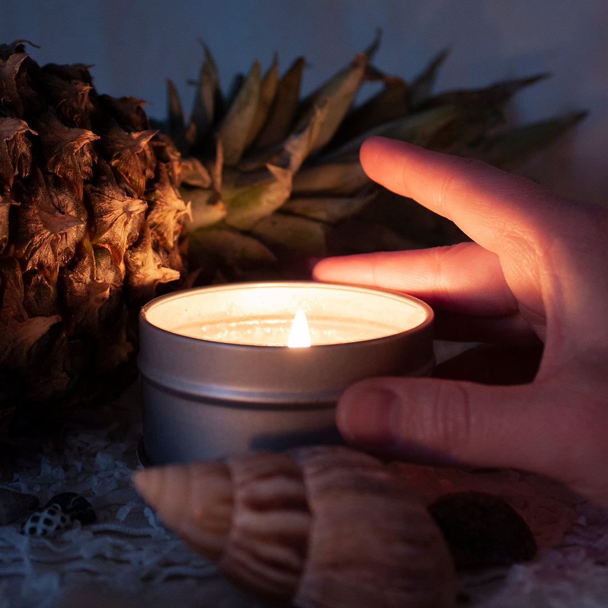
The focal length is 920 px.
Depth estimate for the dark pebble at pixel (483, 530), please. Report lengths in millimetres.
198 mm
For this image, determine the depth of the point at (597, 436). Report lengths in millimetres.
199 mm
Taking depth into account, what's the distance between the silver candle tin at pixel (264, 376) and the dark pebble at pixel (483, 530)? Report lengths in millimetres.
58 mm
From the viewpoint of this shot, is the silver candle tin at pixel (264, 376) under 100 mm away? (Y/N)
N
